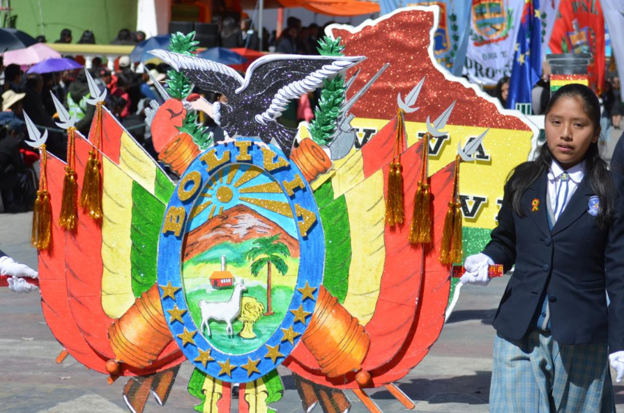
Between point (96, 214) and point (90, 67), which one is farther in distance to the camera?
point (90, 67)

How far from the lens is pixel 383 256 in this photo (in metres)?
4.78

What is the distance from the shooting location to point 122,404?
23.7 ft

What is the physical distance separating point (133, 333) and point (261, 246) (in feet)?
2.12

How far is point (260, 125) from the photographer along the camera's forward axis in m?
5.23

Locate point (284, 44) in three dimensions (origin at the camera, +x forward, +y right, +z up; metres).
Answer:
(24.15, -0.54, 3.21)

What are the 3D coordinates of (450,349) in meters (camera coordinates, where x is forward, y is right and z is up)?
(9.17, 1.04, -1.07)

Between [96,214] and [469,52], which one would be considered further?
[469,52]

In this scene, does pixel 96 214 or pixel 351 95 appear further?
pixel 351 95

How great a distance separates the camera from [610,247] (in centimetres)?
442

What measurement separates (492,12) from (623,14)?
5758mm

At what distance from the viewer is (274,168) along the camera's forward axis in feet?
16.1

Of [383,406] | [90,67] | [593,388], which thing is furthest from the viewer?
[90,67]

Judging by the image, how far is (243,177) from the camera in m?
4.95

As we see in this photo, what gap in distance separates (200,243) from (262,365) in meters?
0.56

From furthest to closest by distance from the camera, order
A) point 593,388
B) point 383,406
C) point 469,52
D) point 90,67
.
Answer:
1. point 90,67
2. point 469,52
3. point 383,406
4. point 593,388

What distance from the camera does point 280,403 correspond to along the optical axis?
7289 mm

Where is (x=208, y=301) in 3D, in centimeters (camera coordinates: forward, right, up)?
(495, -42, -39)

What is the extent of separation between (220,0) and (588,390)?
26.4 metres

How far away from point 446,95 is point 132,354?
3.81 m

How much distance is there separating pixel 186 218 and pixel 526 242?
1395mm

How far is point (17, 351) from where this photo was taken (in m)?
8.71

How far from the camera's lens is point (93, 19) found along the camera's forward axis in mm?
25956
